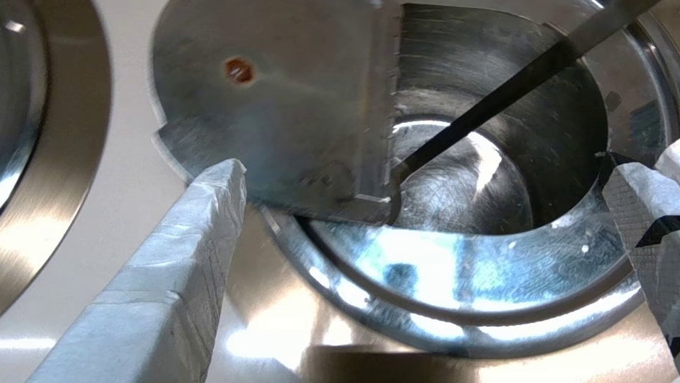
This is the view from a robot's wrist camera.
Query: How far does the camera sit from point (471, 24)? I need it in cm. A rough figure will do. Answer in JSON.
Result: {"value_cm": 26}
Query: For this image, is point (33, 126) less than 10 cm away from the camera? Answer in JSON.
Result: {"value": false}
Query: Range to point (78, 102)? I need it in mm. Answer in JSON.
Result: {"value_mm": 256}
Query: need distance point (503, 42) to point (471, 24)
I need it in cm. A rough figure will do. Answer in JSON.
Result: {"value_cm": 2}
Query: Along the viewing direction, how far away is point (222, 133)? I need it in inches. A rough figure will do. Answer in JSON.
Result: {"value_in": 8}
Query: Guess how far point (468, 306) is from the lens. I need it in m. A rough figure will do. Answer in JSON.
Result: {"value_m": 0.21}
